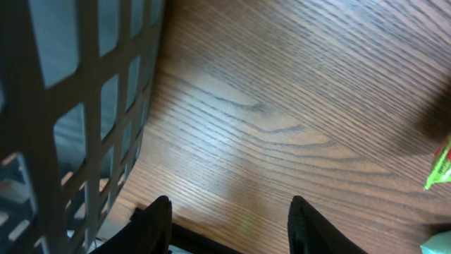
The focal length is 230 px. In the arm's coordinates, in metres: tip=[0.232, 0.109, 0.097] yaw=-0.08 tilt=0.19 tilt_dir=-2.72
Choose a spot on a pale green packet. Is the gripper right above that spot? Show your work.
Pale green packet: at (437, 177)
Spot straight below the gripper: (248, 98)
Offset right in the picture ≈ 0.137 m
Offset up in the picture ≈ -0.031 m
Picture right, in the arm's axes = (cos(yaw), sin(yaw)) = (cos(-0.08), sin(-0.08)) = (0.997, -0.080)
Picture up, in the arm's axes = (-sin(yaw), cos(yaw)) = (0.080, 0.997)
Move = offset right × picture right + offset up × picture up = 0.137 × (0.997, -0.080) + (-0.031) × (0.080, 0.997) = (0.134, -0.042) m
Target = tip + move = (0.232, 0.109) + (0.134, -0.042) = (0.366, 0.067) m
Length of the move = √(0.134² + (-0.042)²) = 0.140 m
Lined up (within 0.02 m)? 0.140 ≥ 0.02, so no
